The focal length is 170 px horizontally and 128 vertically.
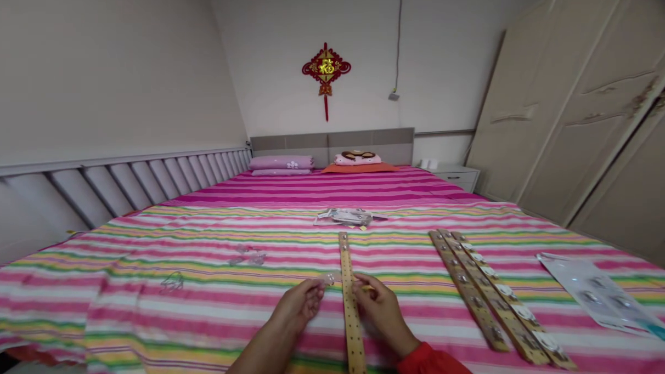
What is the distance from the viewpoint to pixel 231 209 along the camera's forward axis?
0.98 m

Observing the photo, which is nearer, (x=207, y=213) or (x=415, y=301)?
(x=415, y=301)

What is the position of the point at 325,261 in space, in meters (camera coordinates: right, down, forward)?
(-0.025, 0.318, 0.552)

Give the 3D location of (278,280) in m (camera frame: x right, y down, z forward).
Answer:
(-0.152, 0.352, 0.475)

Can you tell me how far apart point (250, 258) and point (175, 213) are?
76.2 cm

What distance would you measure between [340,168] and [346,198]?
2.549 feet

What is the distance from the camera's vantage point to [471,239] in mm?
647

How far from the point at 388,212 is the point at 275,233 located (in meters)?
0.54

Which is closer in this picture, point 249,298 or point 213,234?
point 249,298

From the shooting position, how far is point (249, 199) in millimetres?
1166

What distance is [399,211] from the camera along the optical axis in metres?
0.89

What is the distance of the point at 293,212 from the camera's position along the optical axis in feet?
3.00

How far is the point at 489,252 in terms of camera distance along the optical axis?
0.59 metres

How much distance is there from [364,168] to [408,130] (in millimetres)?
943

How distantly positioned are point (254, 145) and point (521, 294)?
2.66m

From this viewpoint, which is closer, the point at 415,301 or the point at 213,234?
the point at 415,301

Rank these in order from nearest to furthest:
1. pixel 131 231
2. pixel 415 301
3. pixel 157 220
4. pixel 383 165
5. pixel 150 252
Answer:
pixel 415 301 → pixel 150 252 → pixel 131 231 → pixel 157 220 → pixel 383 165

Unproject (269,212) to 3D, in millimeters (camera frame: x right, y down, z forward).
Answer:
(-347, 188, 925)

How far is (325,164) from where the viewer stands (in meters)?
2.23

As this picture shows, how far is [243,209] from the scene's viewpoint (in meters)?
0.97

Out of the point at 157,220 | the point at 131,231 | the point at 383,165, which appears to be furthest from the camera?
the point at 383,165

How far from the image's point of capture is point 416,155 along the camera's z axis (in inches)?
91.46

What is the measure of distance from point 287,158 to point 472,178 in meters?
2.25
